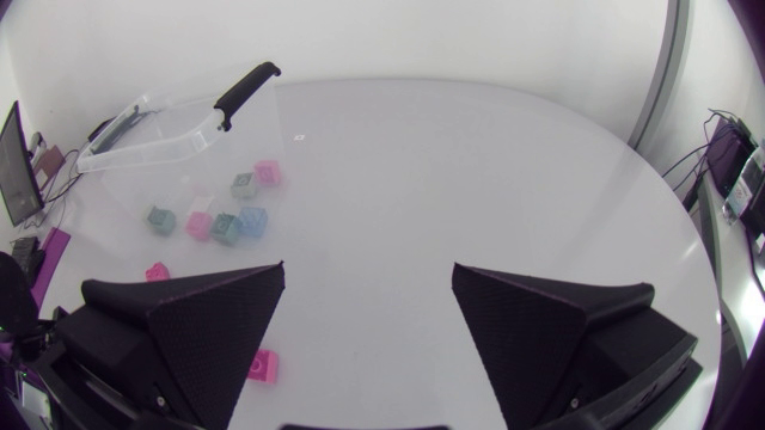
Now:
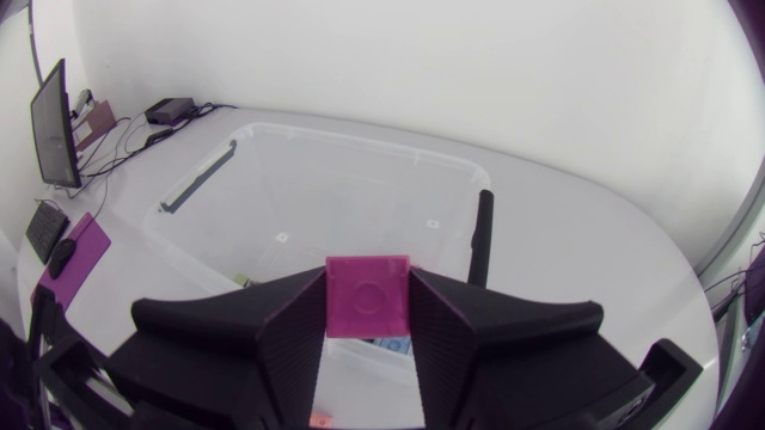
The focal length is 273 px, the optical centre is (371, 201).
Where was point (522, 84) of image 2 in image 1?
[375, 13]
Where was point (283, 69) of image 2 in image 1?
[188, 65]
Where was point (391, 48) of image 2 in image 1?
[261, 20]
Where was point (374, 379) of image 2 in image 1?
[241, 256]
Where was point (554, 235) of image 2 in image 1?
[422, 123]
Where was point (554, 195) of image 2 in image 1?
[427, 96]
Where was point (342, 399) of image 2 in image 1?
hidden
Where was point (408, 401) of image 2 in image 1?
hidden
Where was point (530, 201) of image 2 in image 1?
[398, 104]
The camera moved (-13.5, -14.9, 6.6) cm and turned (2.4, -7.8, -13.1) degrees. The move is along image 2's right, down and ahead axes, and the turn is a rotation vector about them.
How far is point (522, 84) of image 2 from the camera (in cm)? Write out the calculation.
In image 1: (375, 13)
Lens distortion: too large to triangulate
Depth ≈ 45.6 cm
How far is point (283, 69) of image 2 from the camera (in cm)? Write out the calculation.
In image 1: (188, 65)
Lens distortion: too large to triangulate
Depth ≈ 63.4 cm
